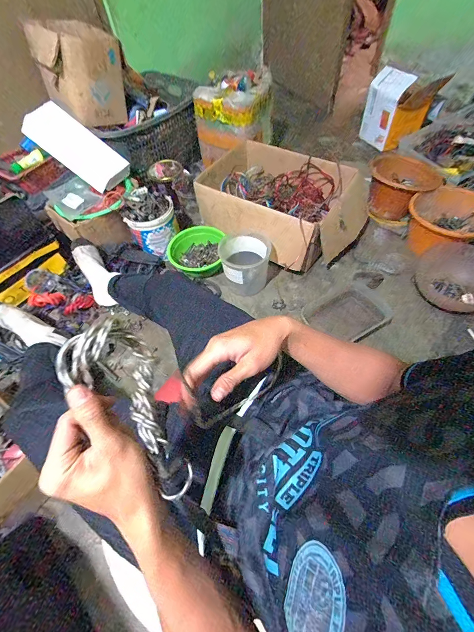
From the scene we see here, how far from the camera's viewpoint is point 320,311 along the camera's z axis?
3.034 ft

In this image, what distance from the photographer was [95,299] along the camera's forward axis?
1.000m

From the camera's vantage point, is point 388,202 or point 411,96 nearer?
point 388,202

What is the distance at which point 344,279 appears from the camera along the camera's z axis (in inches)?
38.66

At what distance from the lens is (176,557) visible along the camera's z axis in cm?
25.7

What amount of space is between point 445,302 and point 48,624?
4.100ft

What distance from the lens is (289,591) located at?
8.91 inches

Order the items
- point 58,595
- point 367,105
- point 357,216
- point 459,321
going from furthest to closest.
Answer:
point 367,105, point 357,216, point 459,321, point 58,595

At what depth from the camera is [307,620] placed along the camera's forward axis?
19.7cm

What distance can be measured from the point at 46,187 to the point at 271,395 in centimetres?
111.2

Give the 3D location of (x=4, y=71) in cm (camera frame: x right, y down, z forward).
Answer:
(-84.2, -88.7, 103.6)

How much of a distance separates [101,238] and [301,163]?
2.695 feet

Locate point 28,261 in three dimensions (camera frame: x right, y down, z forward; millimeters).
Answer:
(-733, -193, 1006)

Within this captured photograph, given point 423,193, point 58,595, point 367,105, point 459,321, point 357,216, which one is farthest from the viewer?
point 367,105

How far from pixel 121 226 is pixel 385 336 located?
955mm

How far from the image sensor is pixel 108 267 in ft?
3.471

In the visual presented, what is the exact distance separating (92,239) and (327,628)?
1107mm

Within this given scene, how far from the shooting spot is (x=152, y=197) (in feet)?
3.275

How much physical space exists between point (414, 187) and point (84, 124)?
121.6cm

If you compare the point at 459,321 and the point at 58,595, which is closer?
the point at 58,595

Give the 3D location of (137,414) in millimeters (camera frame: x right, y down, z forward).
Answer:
(-91, 90, 260)

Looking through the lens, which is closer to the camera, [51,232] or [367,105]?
[51,232]

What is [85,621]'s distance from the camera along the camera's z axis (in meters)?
0.588
